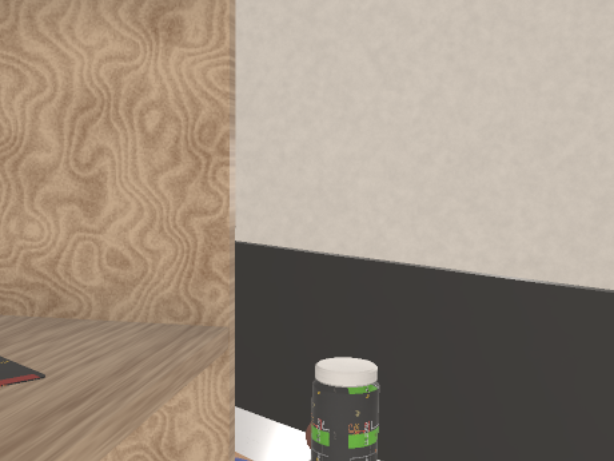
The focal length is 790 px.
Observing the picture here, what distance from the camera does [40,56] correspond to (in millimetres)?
470

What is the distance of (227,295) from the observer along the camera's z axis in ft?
1.520

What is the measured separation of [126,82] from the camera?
1.518ft

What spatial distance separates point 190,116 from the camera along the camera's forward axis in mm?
458
